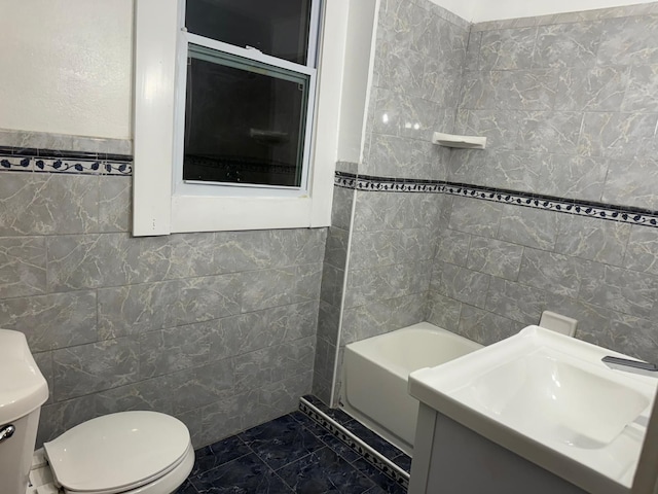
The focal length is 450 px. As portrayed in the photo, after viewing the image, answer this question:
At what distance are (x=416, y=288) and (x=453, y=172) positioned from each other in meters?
0.73

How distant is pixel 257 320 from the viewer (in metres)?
2.14

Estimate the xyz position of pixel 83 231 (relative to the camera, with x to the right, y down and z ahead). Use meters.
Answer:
(-0.85, -0.06, 1.55)

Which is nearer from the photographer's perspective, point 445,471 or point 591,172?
point 445,471

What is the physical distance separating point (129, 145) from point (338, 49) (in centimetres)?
111

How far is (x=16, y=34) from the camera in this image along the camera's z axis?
1.33 metres

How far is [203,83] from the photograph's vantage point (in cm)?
179

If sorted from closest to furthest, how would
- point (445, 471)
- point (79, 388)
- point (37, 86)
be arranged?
point (445, 471)
point (37, 86)
point (79, 388)

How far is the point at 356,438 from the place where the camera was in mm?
2168

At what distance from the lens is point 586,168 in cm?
212

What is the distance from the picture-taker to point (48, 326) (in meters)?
1.54

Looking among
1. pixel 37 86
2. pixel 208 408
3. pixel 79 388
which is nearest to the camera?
pixel 37 86

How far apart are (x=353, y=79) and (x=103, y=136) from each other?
3.83 ft

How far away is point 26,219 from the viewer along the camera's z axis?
4.71 ft

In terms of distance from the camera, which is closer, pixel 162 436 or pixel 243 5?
pixel 162 436

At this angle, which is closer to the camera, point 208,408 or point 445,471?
point 445,471

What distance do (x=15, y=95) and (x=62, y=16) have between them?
0.93 feet

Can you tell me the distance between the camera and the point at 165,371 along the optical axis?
1.87 meters

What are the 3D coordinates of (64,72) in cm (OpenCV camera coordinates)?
(-84, -55, 142)

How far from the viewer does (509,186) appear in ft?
7.90

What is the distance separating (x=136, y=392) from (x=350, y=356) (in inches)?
41.0

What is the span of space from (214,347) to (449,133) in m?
1.76

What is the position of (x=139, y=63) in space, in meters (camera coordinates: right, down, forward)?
(-0.65, -0.63, 1.54)
